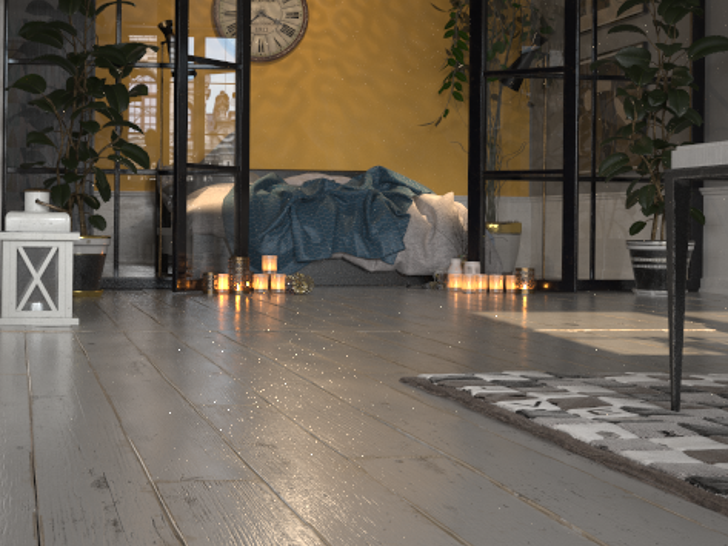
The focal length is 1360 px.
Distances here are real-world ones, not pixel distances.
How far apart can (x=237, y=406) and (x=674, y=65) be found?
5.13m

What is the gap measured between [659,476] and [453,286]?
5.60 metres

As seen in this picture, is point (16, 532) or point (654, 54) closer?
point (16, 532)

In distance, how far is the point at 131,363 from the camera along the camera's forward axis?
3.45 m

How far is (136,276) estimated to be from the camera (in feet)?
23.9

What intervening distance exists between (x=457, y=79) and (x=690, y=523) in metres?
8.95

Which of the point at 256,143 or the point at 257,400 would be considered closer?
the point at 257,400

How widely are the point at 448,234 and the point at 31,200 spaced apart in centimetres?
379

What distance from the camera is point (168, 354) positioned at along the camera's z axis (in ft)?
12.1

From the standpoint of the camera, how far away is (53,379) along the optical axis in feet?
10.0

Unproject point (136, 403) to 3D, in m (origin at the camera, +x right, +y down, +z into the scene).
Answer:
(-0.45, 0.26, 2.69)

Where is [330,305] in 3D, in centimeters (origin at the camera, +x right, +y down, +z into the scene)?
(-15, 14, 612)

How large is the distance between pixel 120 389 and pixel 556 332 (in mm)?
2148

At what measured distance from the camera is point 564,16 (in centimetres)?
741

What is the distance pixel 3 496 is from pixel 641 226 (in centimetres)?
623

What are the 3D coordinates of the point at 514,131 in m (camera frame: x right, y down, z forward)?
(0.82, -0.78, 7.59)

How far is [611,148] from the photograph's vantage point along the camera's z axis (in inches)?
312

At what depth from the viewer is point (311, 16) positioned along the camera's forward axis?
10163 millimetres

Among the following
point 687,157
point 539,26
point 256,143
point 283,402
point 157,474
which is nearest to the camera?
point 157,474

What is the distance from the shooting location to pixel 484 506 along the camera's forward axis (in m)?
1.77

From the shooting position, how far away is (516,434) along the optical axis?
239cm

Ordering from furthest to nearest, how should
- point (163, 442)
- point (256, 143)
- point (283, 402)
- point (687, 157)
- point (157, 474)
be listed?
point (256, 143), point (283, 402), point (687, 157), point (163, 442), point (157, 474)

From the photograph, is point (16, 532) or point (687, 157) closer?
point (16, 532)
